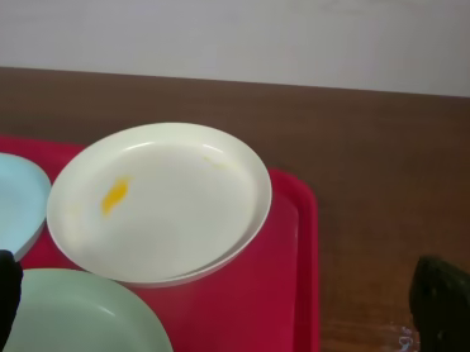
Prompt: Which way — right or left — should the gripper move to line up with the white plate located at [158, 201]?
Response: Left

Prompt: with the white plate located at [158, 201] as reference, is the red tray located at [246, 309] up or down in the image
Response: Down

Prompt: Look at the white plate located at [158, 201]: is the red tray located at [246, 309] to its left or its right in the photo?
Response: Right

